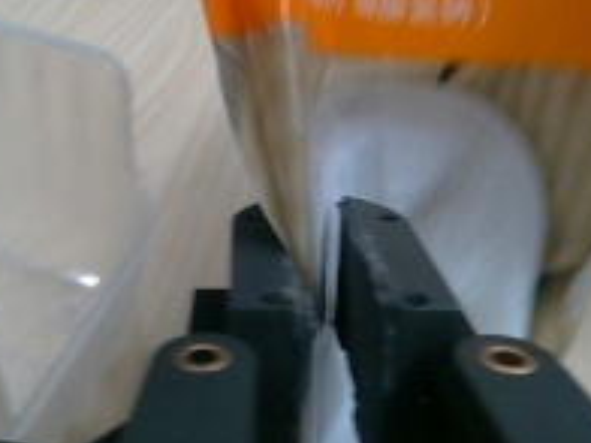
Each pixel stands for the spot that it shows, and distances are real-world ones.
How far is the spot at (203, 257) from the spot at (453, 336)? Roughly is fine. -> 198mm
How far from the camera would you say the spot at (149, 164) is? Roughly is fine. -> 308mm
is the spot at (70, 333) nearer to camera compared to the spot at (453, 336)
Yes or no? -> No
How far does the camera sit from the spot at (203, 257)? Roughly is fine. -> 270mm
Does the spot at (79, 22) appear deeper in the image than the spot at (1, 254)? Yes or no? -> Yes
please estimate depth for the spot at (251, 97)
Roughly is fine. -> 94mm
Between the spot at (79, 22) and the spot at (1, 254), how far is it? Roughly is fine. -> 191mm
